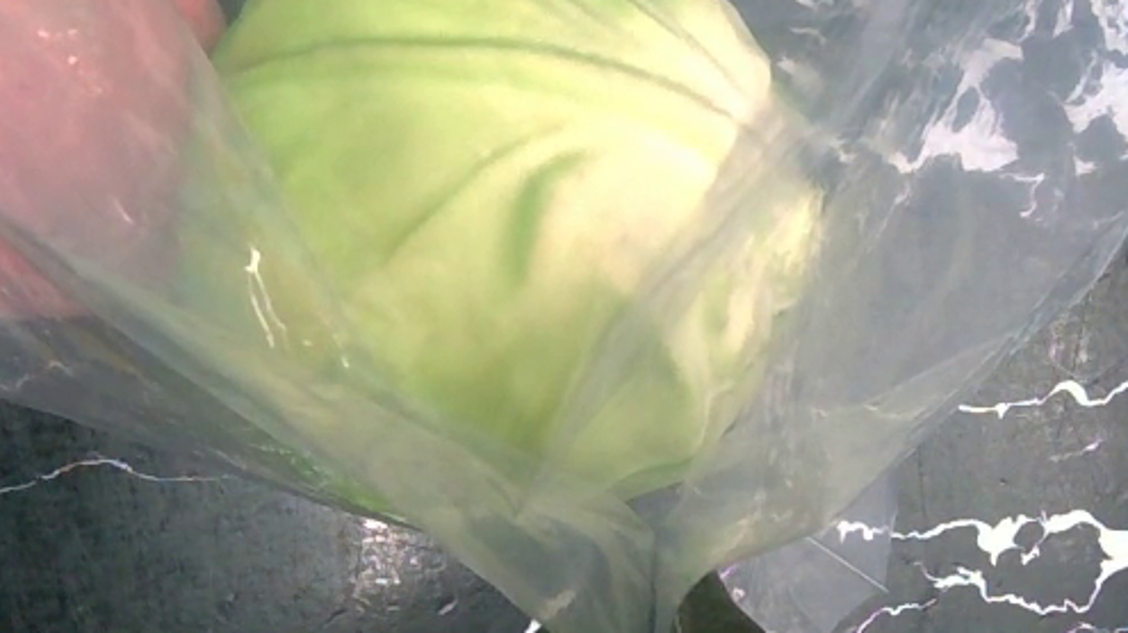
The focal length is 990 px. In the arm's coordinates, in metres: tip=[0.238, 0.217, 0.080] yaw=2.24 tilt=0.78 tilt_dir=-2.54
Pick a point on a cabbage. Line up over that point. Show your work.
Cabbage: at (504, 94)
Going straight down, the gripper lands at: (631, 471)
Error right in the image: about -0.020 m
Error up in the image: about 0.063 m
Image right, in the arm's axes = (cos(yaw), sin(yaw)) = (cos(2.24), sin(2.24)) = (-0.620, 0.784)
Image up, in the arm's axes = (-sin(yaw), cos(yaw)) = (-0.784, -0.620)
Move = error right * image right + error up * image up = -0.020 * (-0.620, 0.784) + 0.063 * (-0.784, -0.620) = (-0.037, -0.055) m
New position = tip + move = (0.238, 0.217) + (-0.037, -0.055) = (0.201, 0.162) m
Length of the move = sqrt((-0.037)^2 + (-0.055)^2) = 0.066 m
Already lined up (within 0.02 m)? 0.066 >= 0.02, so no
